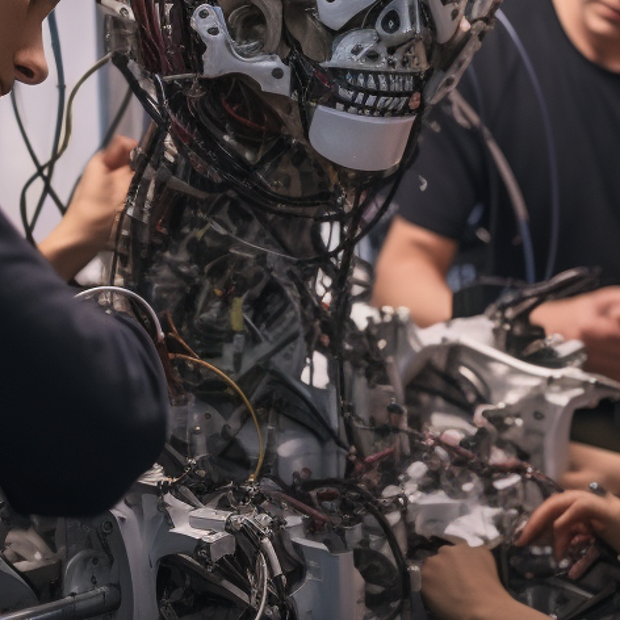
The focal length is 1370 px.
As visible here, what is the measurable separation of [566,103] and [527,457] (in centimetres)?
98

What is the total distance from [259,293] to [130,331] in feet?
2.87

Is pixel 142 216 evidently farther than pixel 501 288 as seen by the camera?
No

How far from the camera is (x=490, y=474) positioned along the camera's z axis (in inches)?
83.2

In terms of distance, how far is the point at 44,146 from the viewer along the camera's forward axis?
2.70 meters

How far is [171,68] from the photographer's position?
184 cm

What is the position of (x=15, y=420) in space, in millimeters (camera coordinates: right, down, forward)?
(-221, 83, 1041)

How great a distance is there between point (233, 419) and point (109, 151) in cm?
47

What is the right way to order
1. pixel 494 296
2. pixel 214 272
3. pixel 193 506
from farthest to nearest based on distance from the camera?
pixel 494 296
pixel 214 272
pixel 193 506

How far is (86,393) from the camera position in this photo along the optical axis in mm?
1061

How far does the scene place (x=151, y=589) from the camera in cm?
170

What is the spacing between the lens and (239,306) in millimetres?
2008

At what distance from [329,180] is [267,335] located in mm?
245

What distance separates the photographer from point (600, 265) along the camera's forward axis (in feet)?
9.40

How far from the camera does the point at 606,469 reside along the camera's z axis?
2.34 metres

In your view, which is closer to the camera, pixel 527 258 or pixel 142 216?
pixel 142 216

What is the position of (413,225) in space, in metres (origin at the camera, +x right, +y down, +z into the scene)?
(0.22, -0.18, 2.91)

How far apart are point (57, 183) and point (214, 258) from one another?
84 cm

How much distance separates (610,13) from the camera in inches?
110

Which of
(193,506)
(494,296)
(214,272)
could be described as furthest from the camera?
(494,296)

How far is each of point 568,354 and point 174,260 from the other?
2.28ft

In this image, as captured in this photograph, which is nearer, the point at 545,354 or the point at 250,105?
the point at 250,105

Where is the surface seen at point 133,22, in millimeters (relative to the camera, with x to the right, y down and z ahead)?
(-242, -393, 1869)
